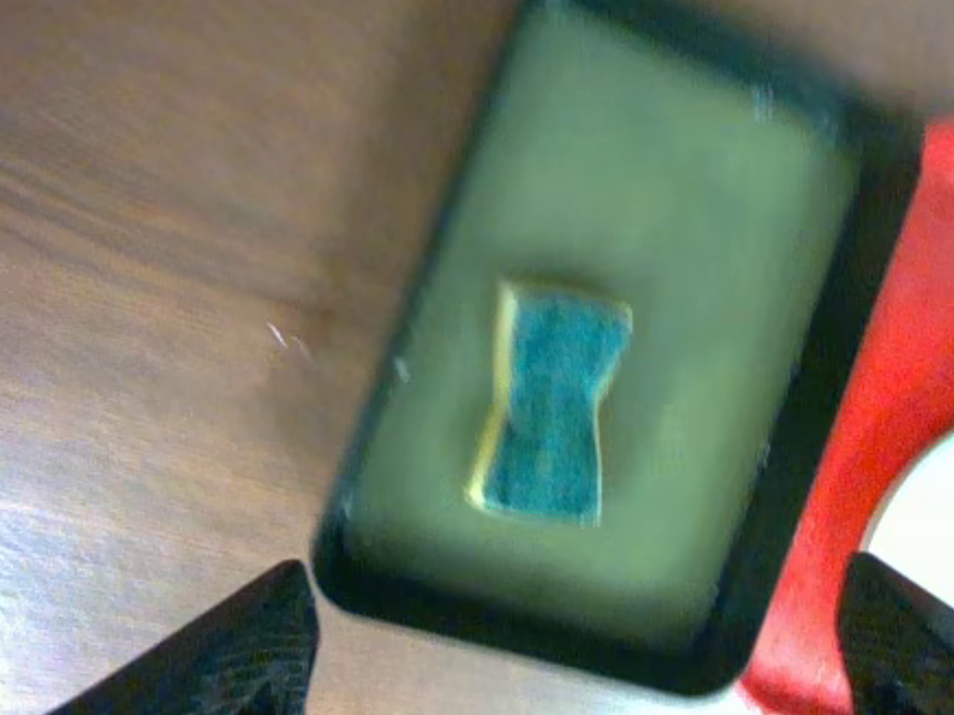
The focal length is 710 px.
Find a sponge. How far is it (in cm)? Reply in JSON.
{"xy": [563, 329], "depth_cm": 29.3}
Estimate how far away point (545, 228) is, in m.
0.31
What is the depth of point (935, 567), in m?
0.36
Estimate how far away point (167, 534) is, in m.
0.29
